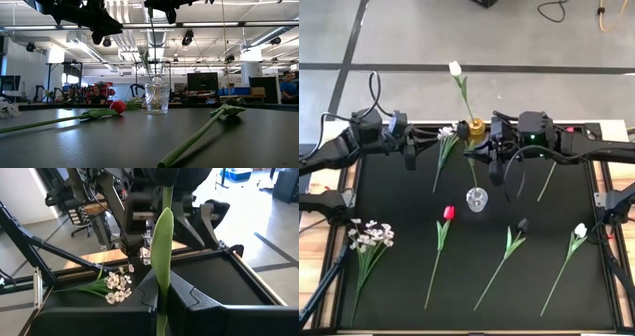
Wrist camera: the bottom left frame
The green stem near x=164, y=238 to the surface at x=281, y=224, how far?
285 cm
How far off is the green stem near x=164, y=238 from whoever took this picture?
8 cm
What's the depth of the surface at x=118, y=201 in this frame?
53 cm
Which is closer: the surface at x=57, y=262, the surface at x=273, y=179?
The surface at x=57, y=262
